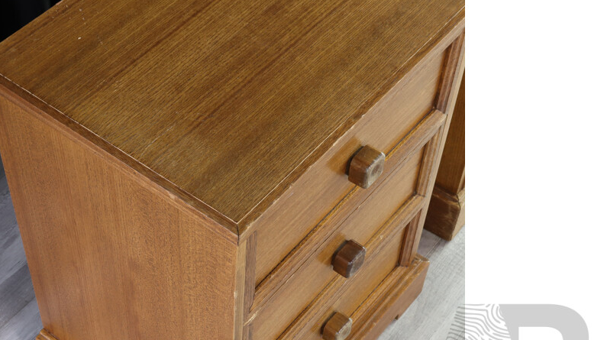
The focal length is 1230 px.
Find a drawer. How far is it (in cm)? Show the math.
Pixel: (338, 160)
Endpoints: (255, 280), (443, 52)
Size in the image = √((443 − 255)² + (280 − 52)²) = 296 px
Real size ≈ 31.6 cm
Distance = focal length × real size / size in the image = 1230 × 31.6 / 296 = 131.3 cm
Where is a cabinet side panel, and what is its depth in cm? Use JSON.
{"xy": [125, 274], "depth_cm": 136.0}
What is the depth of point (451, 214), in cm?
178.5
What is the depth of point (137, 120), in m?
1.25
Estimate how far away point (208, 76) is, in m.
1.27
